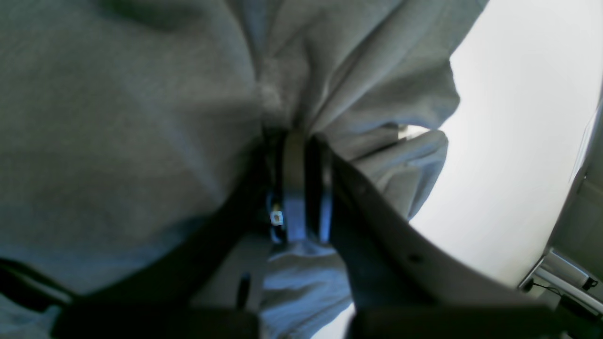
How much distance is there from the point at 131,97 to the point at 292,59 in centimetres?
5.4

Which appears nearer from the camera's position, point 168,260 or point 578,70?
point 168,260

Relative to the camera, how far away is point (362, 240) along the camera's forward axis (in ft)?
0.236

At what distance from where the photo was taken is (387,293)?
6.4 centimetres

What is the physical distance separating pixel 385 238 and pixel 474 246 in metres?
0.362

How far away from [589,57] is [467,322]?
1.074 feet

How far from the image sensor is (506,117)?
206 millimetres

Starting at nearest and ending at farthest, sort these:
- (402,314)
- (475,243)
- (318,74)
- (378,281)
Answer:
(402,314) → (378,281) → (318,74) → (475,243)

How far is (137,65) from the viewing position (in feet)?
0.256

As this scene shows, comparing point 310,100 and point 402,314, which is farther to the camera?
point 310,100

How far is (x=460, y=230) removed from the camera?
0.942ft

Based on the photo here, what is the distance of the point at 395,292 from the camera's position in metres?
0.061

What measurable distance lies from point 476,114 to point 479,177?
0.086 metres

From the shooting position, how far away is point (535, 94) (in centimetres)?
21.1

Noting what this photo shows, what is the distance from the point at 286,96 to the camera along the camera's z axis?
0.098 m

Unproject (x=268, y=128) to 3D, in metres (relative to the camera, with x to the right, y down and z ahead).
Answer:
(-0.014, -0.016, 0.101)

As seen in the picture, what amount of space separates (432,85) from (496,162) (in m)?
0.172

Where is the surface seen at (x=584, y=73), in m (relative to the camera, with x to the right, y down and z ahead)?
(0.269, -0.092, 0.242)

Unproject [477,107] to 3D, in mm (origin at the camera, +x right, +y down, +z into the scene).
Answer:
(119, -43, 177)

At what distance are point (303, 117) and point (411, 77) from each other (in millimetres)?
56

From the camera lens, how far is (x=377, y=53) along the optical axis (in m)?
0.103

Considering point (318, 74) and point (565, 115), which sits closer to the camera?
point (318, 74)

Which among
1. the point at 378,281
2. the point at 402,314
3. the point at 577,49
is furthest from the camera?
the point at 577,49
